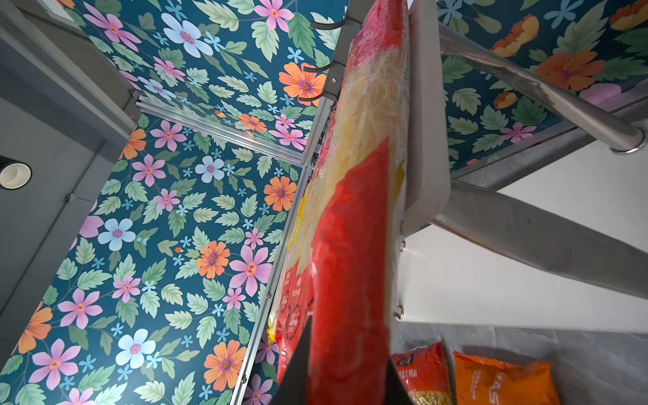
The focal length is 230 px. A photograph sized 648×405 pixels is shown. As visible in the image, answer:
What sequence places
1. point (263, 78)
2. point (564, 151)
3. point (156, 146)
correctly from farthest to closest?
point (156, 146)
point (263, 78)
point (564, 151)

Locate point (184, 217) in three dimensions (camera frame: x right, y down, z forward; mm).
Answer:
(-483, 65, 702)

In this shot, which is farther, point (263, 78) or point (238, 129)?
point (238, 129)

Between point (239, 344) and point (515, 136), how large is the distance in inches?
34.39

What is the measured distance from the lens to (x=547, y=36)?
0.993 ft

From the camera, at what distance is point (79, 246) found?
0.62m

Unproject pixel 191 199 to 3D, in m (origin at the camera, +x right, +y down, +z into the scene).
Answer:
(-0.469, 0.011, 0.717)

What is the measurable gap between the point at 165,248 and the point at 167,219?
0.267 ft

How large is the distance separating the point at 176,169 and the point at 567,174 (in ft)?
3.05

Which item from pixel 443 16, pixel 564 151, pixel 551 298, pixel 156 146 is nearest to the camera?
pixel 551 298

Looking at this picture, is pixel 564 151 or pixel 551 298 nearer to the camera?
pixel 551 298

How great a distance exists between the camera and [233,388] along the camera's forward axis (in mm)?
644

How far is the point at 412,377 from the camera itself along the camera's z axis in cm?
47.5

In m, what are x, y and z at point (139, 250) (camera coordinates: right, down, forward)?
(-0.579, 0.151, 0.654)

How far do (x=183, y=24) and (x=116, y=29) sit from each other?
0.18m

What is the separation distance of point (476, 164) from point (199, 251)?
82.3 cm

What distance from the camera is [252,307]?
703 mm

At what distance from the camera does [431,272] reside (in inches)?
19.83

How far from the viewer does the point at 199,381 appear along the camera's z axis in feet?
2.06

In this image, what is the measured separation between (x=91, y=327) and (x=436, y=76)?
3.048 feet

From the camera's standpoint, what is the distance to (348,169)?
0.276ft

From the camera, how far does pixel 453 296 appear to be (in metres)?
0.43

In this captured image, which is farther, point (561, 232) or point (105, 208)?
point (105, 208)
